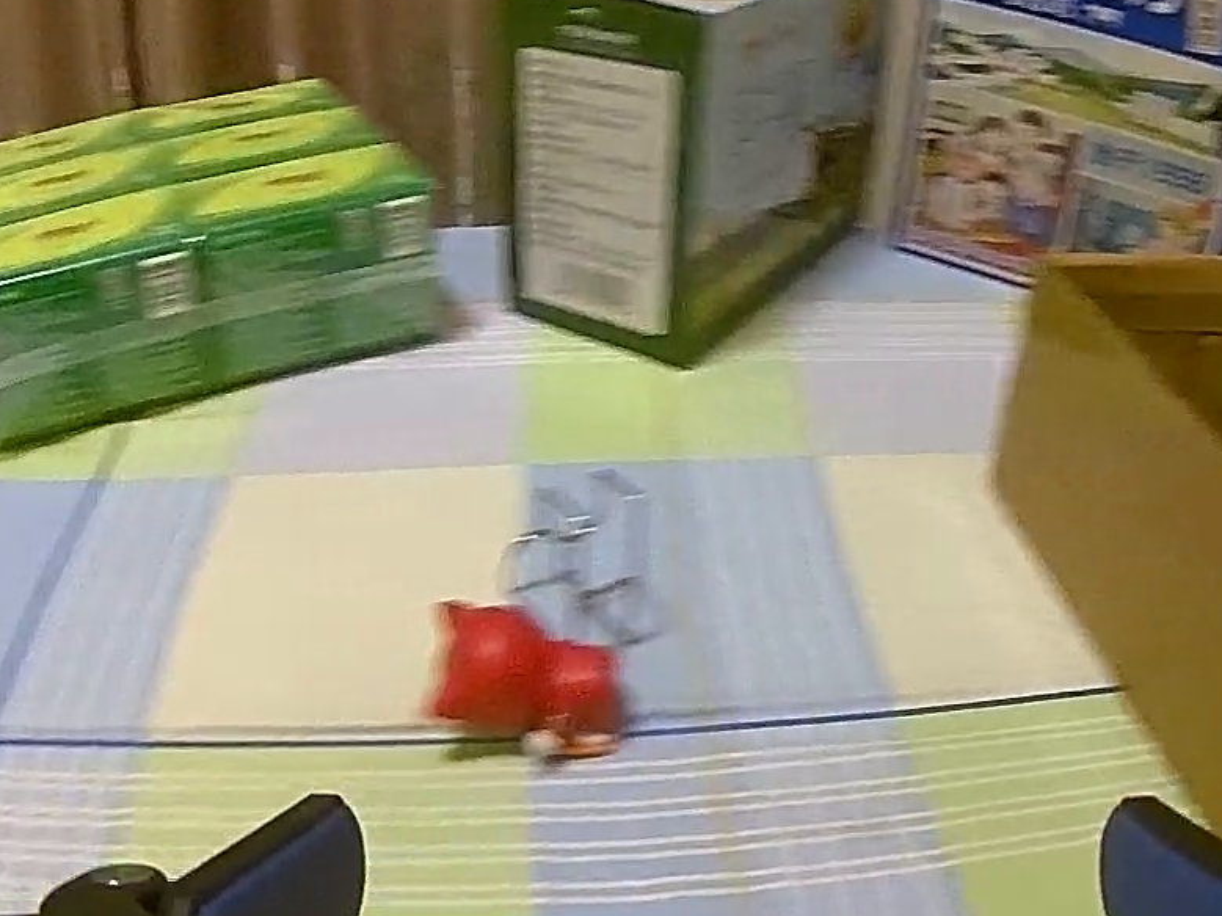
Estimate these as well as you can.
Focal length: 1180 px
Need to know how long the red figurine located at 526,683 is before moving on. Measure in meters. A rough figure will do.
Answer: About 0.07 m, I think.
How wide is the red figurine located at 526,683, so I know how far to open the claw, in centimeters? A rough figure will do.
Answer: Probably around 4 cm.
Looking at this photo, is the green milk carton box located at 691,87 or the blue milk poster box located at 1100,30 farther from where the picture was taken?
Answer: The blue milk poster box is the farther one.
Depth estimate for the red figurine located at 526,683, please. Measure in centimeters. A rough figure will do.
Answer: Around 41 cm.
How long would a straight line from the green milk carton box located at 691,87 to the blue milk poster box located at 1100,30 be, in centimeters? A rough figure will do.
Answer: Somewhere around 28 cm.
